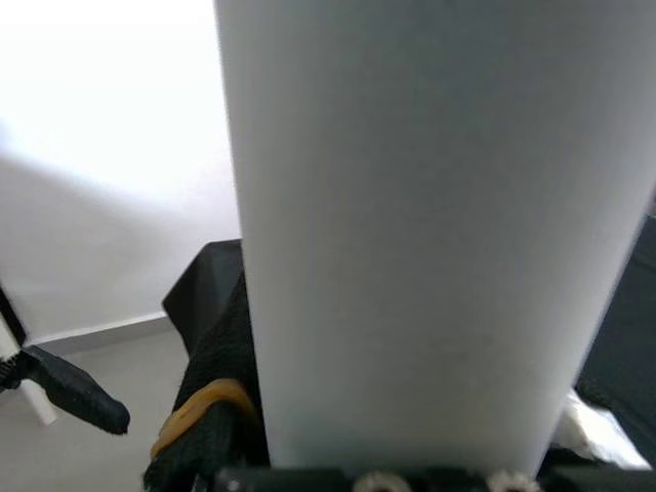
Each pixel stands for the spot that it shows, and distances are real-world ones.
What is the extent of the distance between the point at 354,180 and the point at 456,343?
2.5 centimetres

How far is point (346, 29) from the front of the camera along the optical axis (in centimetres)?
3.8

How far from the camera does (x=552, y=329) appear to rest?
53 millimetres

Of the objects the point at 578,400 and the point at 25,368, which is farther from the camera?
the point at 25,368

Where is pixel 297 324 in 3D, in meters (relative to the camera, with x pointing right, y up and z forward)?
(-0.004, -0.011, 0.056)

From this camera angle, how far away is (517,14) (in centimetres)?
3.7

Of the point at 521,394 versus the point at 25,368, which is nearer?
the point at 521,394

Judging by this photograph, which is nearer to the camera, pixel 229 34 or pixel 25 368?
pixel 229 34

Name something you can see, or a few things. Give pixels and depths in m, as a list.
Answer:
- leg (429,226): 0.045 m

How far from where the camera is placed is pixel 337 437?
0.208ft

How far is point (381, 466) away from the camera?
6.4 centimetres

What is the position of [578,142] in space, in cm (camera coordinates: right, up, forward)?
(2.6, 1.0, 4.2)

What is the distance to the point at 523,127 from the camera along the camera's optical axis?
0.041 meters

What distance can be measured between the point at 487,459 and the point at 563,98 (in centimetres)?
5.3

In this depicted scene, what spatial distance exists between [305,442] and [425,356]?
2.6cm

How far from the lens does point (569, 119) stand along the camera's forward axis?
41mm

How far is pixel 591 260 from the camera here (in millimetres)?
50
